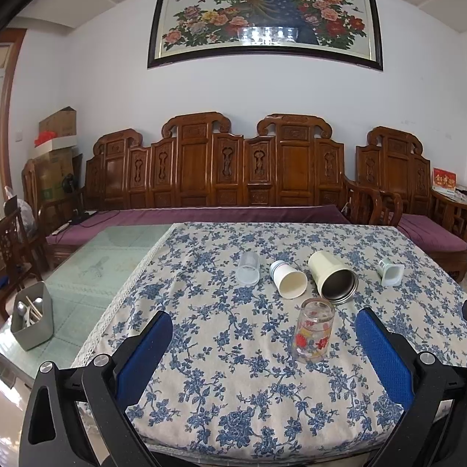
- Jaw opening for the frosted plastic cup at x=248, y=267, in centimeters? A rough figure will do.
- Around 5 centimeters across.
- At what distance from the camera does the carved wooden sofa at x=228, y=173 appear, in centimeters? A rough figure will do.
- Somewhere near 150 centimeters.
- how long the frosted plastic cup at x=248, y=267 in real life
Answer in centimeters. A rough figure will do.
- I'd say 9 centimeters.
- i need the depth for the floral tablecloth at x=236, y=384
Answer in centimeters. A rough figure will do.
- It's 31 centimeters away.
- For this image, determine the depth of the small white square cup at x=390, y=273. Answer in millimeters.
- 537 millimeters from the camera.
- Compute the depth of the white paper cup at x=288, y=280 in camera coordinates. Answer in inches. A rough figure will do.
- It's 20 inches away.
